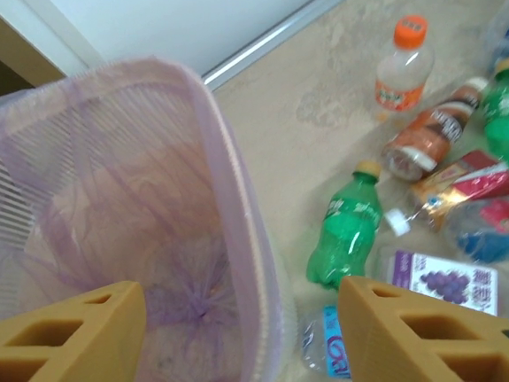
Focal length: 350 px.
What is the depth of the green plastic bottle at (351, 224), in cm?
41.5
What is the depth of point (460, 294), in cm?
34.0
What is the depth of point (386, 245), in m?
0.407
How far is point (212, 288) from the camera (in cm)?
44.3
